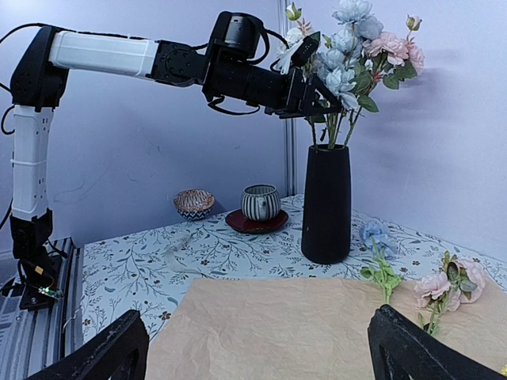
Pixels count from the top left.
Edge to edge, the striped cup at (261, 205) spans 9.3 cm.
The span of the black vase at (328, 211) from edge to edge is 8.4 cm.
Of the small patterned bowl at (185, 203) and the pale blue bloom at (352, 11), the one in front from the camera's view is the pale blue bloom.
